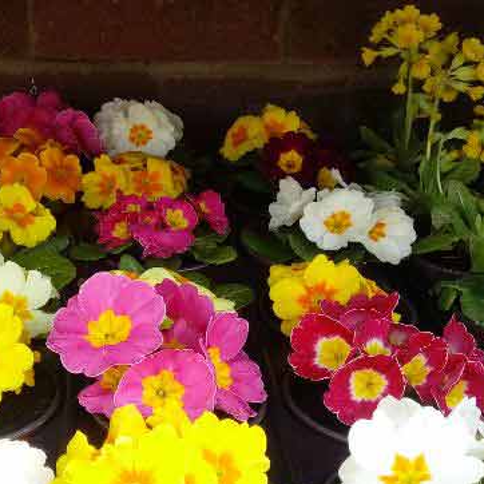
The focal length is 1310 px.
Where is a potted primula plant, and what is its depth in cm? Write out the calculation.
Position in the image: (157, 349)
Opposite edges: (55, 317), (261, 379)
Apparent size = sqrt((261 - 55)^2 + (379 - 317)^2) = 215 px
Physical size ≈ 11.3 cm
Depth = focal length * physical size / apparent size = 1310 * 11.3 / 215 = 68.9 cm
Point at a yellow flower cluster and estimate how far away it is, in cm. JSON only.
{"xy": [158, 483], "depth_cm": 60.9}
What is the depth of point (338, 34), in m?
1.050
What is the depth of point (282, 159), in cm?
96.4
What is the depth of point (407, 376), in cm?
69.2
